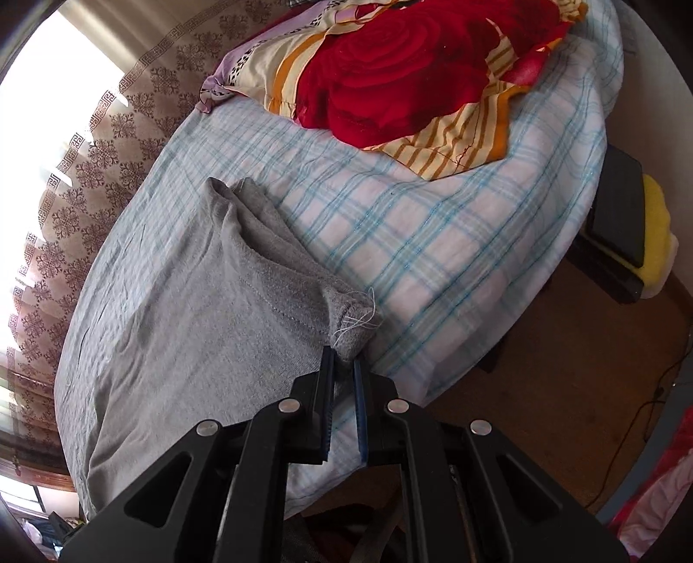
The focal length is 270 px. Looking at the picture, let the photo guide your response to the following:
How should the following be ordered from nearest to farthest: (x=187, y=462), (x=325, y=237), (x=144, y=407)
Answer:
(x=187, y=462) < (x=325, y=237) < (x=144, y=407)

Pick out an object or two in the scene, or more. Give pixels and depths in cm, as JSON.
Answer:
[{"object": "pants", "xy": [182, 312], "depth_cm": 22.5}, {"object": "red flowered blanket", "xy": [412, 74], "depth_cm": 13.1}]

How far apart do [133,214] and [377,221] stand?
633 mm

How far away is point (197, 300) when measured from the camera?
0.219 meters

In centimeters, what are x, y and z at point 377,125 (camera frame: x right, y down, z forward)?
(2.4, -11.4, 16.4)

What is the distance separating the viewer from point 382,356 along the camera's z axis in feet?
0.401

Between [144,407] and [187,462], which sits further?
[144,407]

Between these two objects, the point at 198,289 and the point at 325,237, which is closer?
the point at 325,237

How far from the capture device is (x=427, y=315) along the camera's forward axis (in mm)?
117

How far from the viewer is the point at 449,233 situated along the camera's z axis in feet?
0.402

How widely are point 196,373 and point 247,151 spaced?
269mm

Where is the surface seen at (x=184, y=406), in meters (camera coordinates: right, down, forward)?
(-0.140, 0.106, 0.187)

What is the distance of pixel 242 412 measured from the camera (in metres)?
0.152

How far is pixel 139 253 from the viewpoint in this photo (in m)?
0.385

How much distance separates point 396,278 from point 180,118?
100.2 cm

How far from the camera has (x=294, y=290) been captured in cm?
14.8

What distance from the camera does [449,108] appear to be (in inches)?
5.27

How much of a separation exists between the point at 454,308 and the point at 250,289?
135mm
